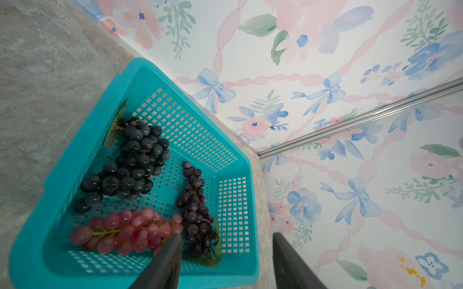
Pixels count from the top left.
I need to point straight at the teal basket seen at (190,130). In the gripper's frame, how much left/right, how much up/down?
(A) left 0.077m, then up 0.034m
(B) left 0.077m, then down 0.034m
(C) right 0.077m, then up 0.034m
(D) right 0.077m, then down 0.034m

(B) left 0.077m, then down 0.034m

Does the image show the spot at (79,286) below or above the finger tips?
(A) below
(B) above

(A) below

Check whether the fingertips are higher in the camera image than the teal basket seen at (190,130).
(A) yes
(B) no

(B) no

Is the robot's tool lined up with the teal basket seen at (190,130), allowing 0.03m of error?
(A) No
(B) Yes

(A) No

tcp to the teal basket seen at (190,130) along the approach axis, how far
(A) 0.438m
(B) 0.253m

(B) 0.253m

